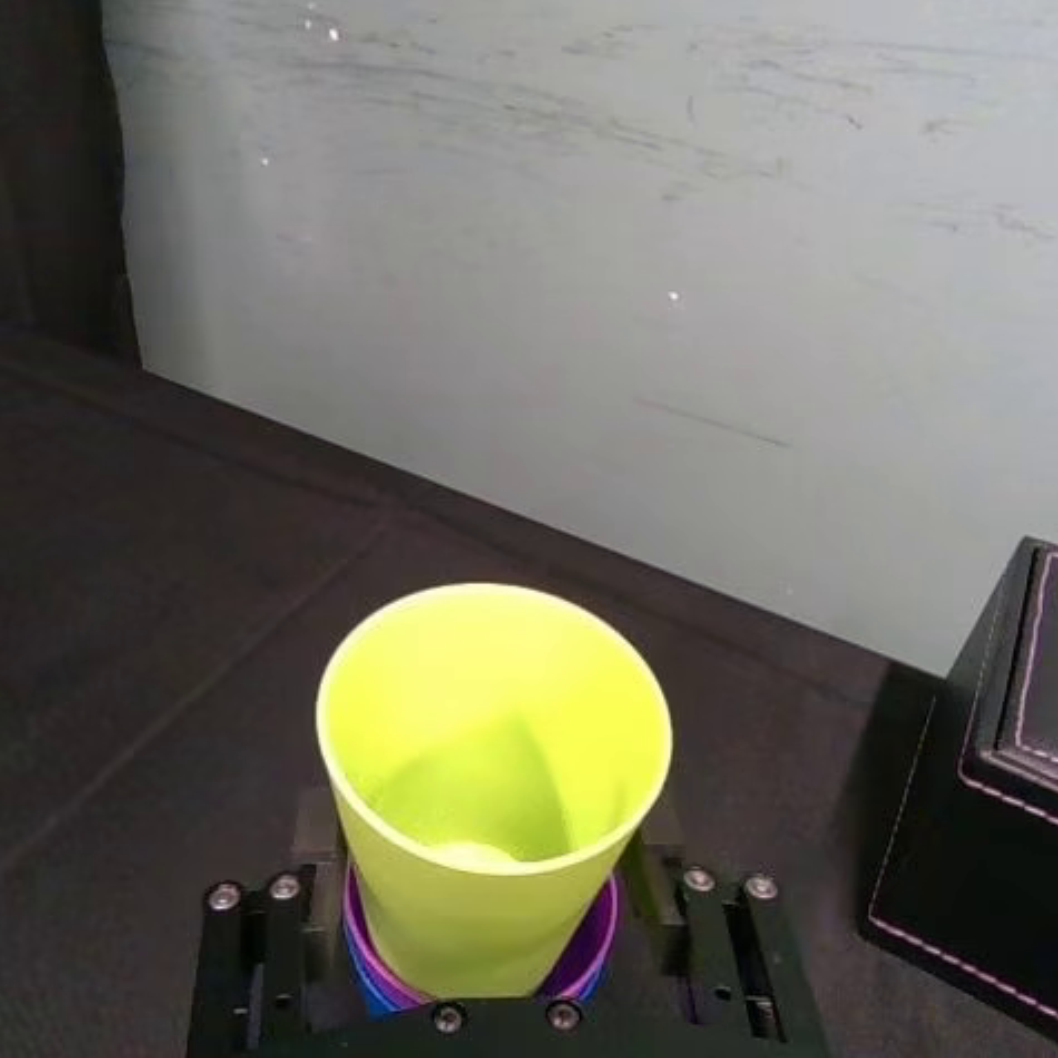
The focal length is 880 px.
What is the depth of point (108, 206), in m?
0.75
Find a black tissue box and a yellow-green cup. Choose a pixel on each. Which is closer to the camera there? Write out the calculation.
Black tissue box: at (1001, 889), depth ≈ 25.2 cm
Yellow-green cup: at (495, 729), depth ≈ 18.1 cm
Depths: 18.1 < 25.2
Closer: yellow-green cup
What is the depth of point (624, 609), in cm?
42.3
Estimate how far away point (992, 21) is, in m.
0.47
